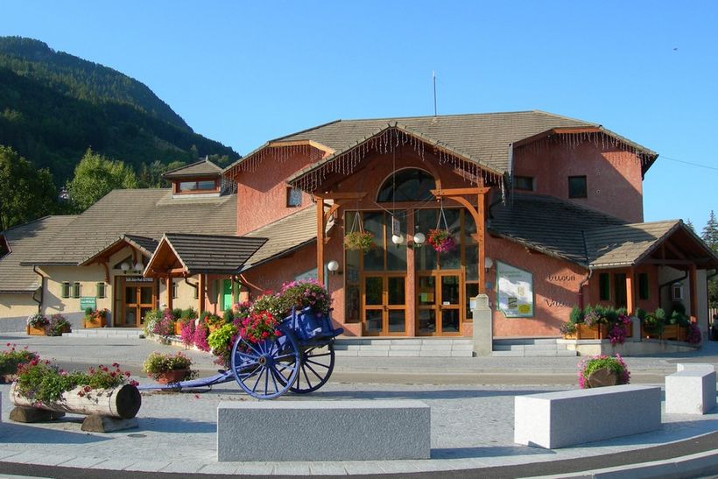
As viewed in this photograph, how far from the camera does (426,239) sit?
2644cm

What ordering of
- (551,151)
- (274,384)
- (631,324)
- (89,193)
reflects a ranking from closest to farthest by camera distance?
(274,384), (631,324), (551,151), (89,193)

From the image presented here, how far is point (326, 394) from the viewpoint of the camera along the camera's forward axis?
14750mm

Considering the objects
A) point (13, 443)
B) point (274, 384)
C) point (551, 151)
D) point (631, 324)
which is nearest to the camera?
point (13, 443)

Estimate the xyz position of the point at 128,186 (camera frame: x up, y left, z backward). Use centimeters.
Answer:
(521, 2289, -7725)

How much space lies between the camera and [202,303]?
2712 centimetres

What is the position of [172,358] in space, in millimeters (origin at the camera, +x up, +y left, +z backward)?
(-2323, 3630, -15188)

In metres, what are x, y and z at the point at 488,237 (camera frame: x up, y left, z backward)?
(0.06, -4.34, -26.14)

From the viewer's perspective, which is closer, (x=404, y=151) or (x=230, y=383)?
(x=230, y=383)

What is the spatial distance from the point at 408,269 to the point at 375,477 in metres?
18.8

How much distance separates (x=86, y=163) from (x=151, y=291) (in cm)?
4583

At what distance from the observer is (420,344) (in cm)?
2438

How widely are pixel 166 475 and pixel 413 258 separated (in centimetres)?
1904

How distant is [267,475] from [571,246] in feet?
66.0

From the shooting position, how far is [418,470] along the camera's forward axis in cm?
807

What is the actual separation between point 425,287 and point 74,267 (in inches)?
723

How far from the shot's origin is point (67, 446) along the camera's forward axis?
9.49 metres

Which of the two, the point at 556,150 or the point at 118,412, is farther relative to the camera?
the point at 556,150

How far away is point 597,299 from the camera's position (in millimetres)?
26078

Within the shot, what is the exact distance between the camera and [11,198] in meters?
49.0

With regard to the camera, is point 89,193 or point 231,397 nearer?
point 231,397

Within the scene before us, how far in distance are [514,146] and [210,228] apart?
1436cm

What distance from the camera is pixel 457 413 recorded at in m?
12.5
